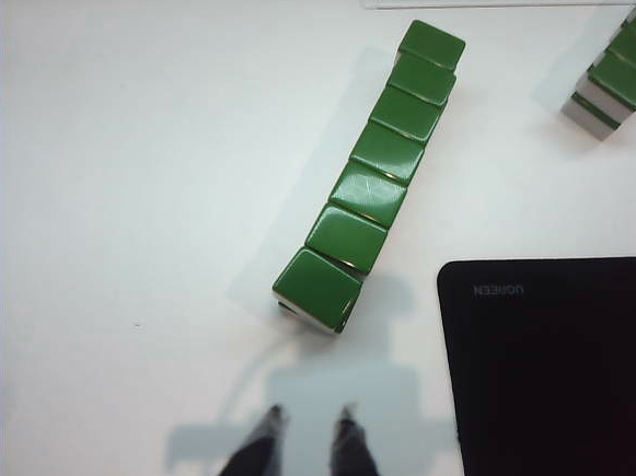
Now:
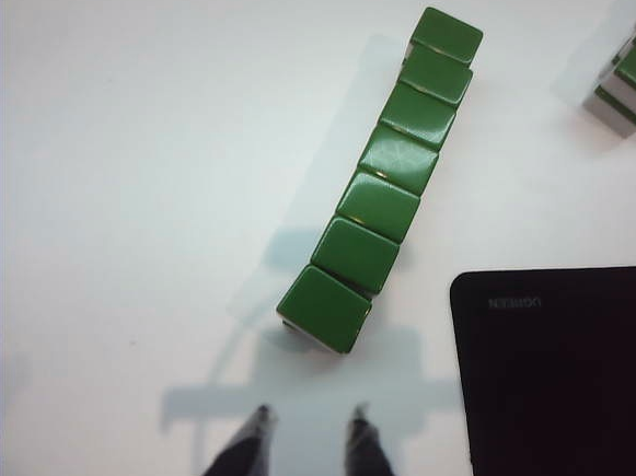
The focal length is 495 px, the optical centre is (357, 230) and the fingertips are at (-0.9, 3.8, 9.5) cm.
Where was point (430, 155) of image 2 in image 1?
[416, 151]
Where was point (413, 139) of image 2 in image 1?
[400, 136]
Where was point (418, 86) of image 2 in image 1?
[406, 89]
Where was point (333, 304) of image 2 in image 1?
[326, 283]
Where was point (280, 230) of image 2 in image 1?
[277, 220]
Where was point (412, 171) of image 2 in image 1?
[399, 165]
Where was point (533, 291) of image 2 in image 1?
[517, 279]
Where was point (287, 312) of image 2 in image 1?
[282, 290]
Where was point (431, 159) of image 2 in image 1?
[417, 154]
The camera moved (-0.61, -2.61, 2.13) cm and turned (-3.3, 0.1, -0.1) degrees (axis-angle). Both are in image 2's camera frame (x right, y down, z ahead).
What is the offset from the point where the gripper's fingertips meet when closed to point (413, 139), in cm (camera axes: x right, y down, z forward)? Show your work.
In image 1: (400, 136)
Lens distortion: small
Corrected for the turn = (400, 136) rotated by (3.3, -0.1, 0.1) degrees = (400, 106)
Shift in y = 106 − 139 = -33 px
Pixels from centre = 106 − 230 = -124 px
Depth = (focal length × move down − pixels from centre × move ahead) / shift = (495 × (-2.61) − (-124) × 2.13) / (-33) = (-1291.95 − (-264.12)) / (-33) = -1027.83 / (-33) = 31.1 cm
Right of the camera = (x − centre x) × depth / focal length = (413 − 357) × 31.1 / 495 = 3.5 cm
Down from the camera = (y − centre y) × depth / focal length = (139 − 230) × 31.1 / 495 = -5.7 cm
From the fingertips = (right, down, depth) − fingertips = (3.5, -5.7, 31.1) − (-0.9, 3.8, 9.5) = (4.4, -9.5, 21.6) cm
Between the fingers? no
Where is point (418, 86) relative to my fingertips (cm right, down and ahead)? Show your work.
In image 1: (406, 89)
Lens distortion: small
Corrected for the turn = (406, 89) rotated by (3.3, -0.1, 0.1) degrees = (406, 58)
Shift in y = 58 − 86 = -28 px
Pixels from centre = 58 − 230 = -172 px
Depth = (focal length × move down − pixels from centre × move ahead) / shift = (495 × (-2.61) − (-172) × 2.13) / (-28) = (-1291.95 − (-366.36)) / (-28) = -925.59 / (-28) = 33.1 cm
Right of the camera = (x − centre x) × depth / focal length = (418 − 357) × 33.1 / 495 = 4.1 cm
Down from the camera = (y − centre y) × depth / focal length = (86 − 230) × 33.1 / 495 = -9.6 cm
From the fingertips = (right, down, depth) − fingertips = (4.1, -9.6, 33.1) − (-0.9, 3.8, 9.5) = (5.0, -13.4, 23.6) cm
Between the fingers? no
